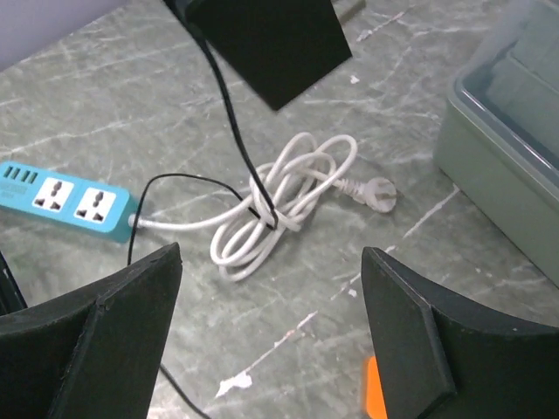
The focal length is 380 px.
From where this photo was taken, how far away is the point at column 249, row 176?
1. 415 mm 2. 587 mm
1
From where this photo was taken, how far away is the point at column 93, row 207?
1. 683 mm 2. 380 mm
2
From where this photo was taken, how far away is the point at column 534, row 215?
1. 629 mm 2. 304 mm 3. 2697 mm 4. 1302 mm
2
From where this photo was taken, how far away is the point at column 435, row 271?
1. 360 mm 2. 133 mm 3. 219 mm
1
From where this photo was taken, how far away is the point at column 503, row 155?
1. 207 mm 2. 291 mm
2
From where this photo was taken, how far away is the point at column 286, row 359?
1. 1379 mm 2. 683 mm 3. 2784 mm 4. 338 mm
4
